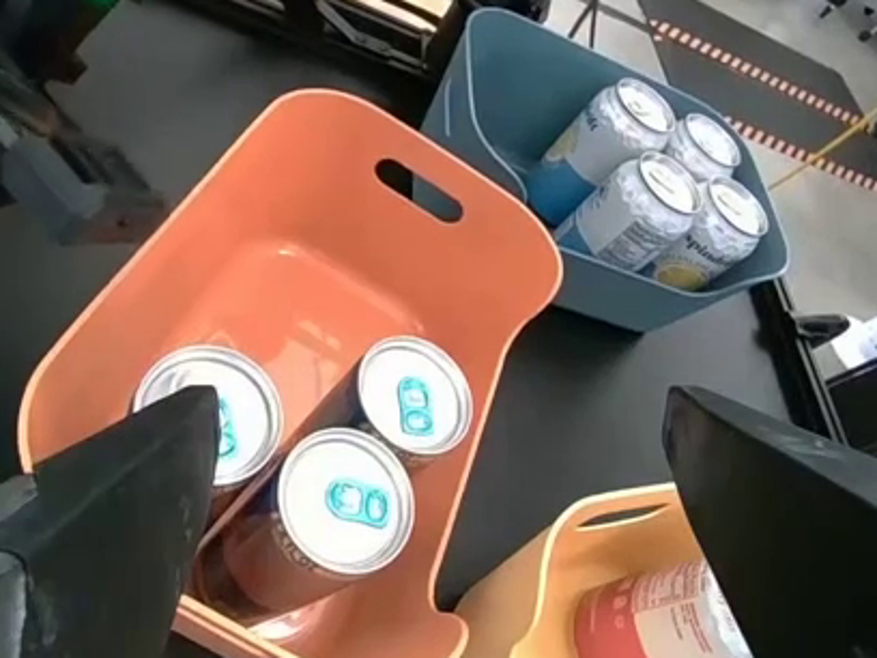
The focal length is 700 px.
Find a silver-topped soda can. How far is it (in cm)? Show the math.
Position in the image: (626, 226)
Edge pixels: (594, 257), (684, 167)
Apparent size = sqrt((684 - 594)^2 + (257 - 167)^2) = 127 px
True size: about 8.8 cm
Depth = focal length * true size / apparent size = 700 * 8.8 / 127 = 48.5 cm
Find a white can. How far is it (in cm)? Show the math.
Position in the image: (725, 233)
Edge pixels: (683, 289), (747, 192)
Apparent size = sqrt((747 - 683)^2 + (289 - 192)^2) = 116 px
True size: about 8.3 cm
Depth = focal length * true size / apparent size = 700 * 8.3 / 116 = 50.1 cm
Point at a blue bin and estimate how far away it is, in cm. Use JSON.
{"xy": [525, 78], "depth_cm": 55.6}
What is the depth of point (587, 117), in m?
0.540
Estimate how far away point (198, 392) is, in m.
0.102
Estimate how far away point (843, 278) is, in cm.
251.8
